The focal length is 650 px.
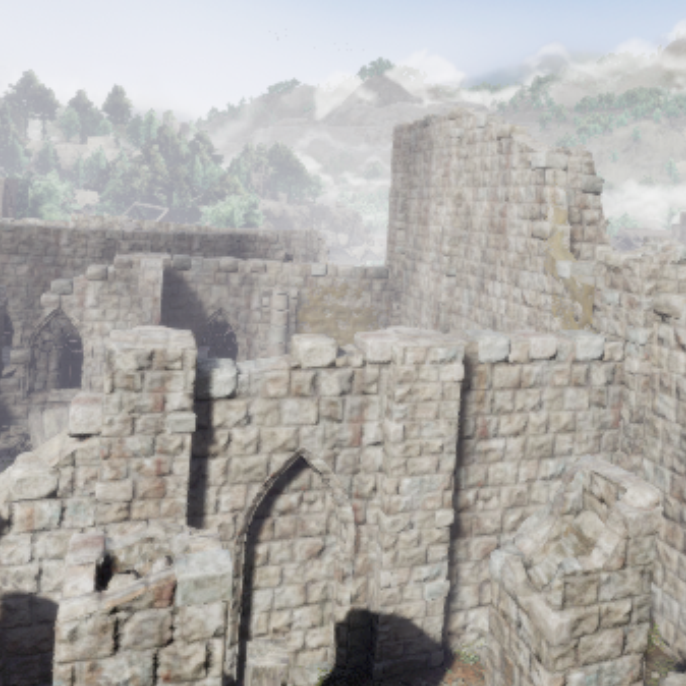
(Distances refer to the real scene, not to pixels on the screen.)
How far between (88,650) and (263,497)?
6.21 m

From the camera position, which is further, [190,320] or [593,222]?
[190,320]

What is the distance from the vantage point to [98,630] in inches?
229

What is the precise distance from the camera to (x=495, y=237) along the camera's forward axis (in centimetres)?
1914

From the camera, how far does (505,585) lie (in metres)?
8.11

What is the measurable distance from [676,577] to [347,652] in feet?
21.0

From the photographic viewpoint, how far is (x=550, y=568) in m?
8.18

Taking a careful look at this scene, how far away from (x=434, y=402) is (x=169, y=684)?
22.3 feet

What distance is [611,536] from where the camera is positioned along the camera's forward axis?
24.0 ft

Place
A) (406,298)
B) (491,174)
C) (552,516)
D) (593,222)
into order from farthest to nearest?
(406,298) → (491,174) → (593,222) → (552,516)

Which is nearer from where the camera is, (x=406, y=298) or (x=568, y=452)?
(x=568, y=452)

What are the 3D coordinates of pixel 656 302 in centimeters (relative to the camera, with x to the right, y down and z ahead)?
(644, -85, 1281)

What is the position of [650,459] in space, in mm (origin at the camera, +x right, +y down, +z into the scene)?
(6351, 2316, 13393)

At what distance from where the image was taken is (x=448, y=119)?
2186cm

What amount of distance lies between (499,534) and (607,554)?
6234mm

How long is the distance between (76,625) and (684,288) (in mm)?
12238

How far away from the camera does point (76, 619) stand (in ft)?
18.9

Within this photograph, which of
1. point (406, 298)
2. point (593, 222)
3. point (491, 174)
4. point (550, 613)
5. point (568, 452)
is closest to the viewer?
point (550, 613)

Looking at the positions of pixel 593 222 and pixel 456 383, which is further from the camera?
pixel 593 222

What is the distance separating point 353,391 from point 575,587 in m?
5.43

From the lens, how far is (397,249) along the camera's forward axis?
26.3m

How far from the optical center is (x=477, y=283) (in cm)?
2032

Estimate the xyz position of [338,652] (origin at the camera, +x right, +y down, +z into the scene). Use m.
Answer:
(0.02, 5.41, 12.87)
